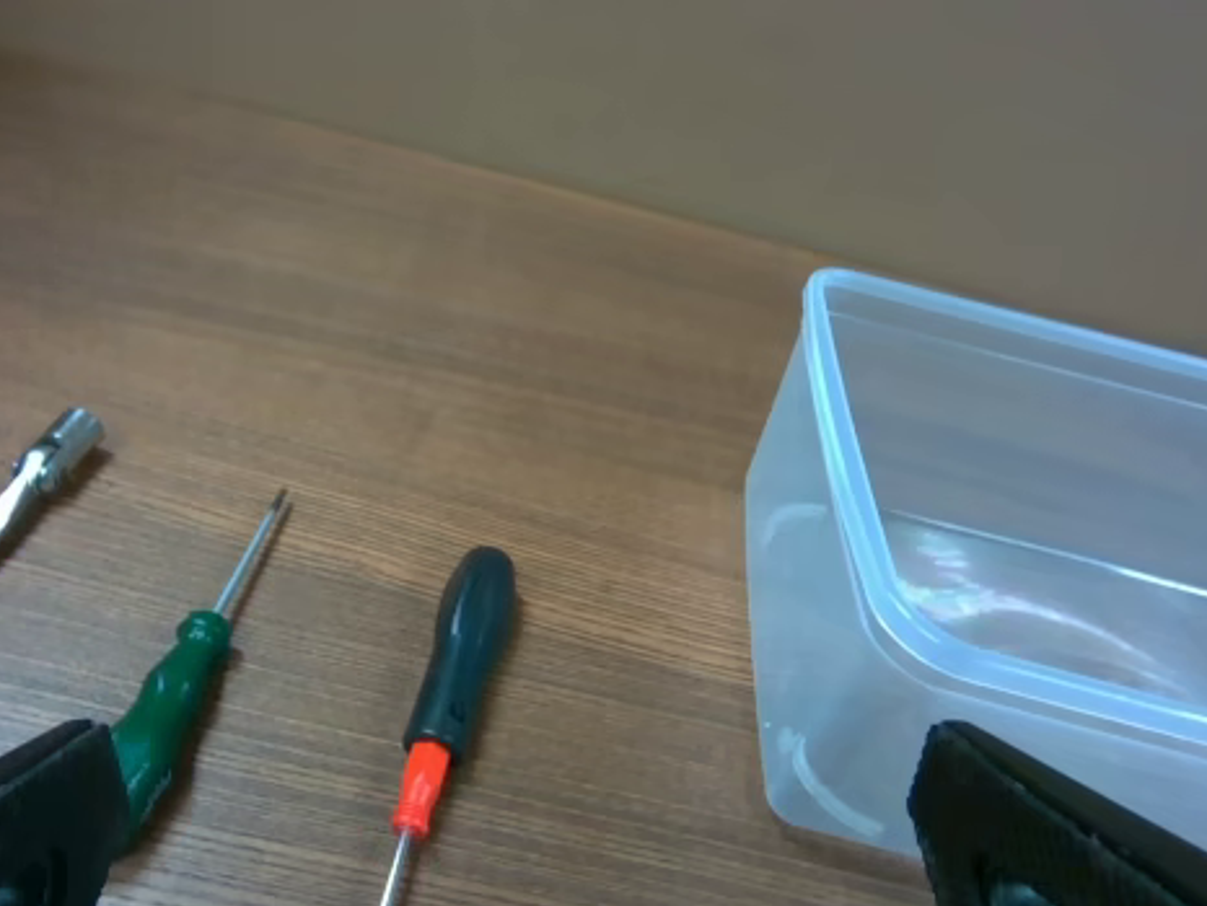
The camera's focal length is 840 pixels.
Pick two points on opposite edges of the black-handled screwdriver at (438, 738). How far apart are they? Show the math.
Real size: about 1.8 cm
Endpoints: (405, 730), (468, 747)
Size in pixels = sqrt((468 - 405)^2 + (747 - 730)^2) = 65 px
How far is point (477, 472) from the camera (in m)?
0.338
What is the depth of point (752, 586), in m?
0.313
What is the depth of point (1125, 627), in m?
0.340
